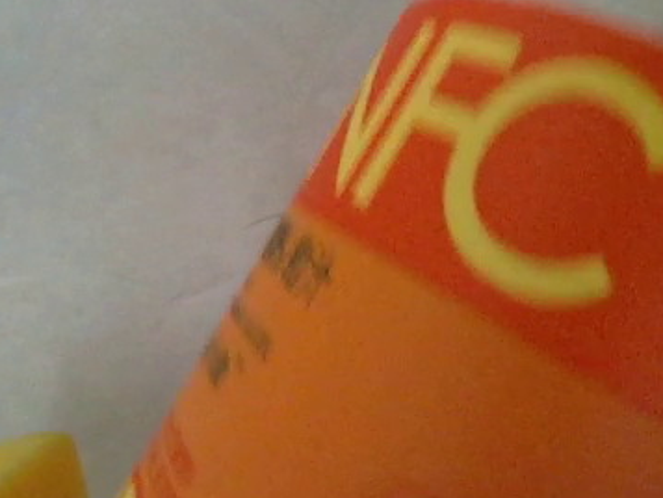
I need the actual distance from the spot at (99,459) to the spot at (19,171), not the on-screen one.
4.4cm
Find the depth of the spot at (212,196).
10.9cm
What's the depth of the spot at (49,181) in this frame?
11.1cm
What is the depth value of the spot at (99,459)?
11.3cm
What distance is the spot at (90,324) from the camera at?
11.2cm
